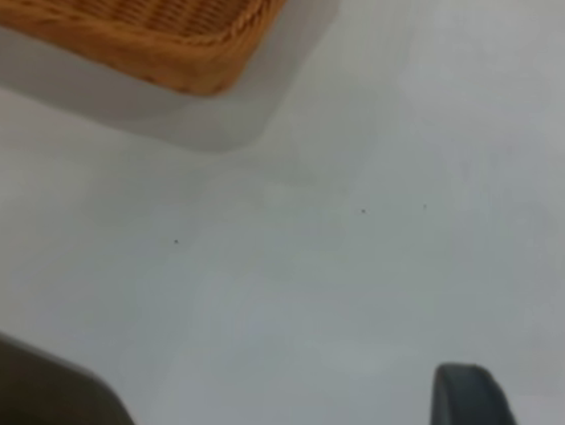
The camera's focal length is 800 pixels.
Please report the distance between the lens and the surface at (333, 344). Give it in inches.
approx. 17.2 in

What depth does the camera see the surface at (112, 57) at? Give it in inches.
approx. 17.9 in

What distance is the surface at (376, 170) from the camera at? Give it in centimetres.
approx. 48.7 cm

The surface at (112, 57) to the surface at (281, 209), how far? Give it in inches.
approx. 5.1 in

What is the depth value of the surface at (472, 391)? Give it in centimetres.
approx. 11.4 cm

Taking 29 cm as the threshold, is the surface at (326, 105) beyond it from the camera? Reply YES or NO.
YES

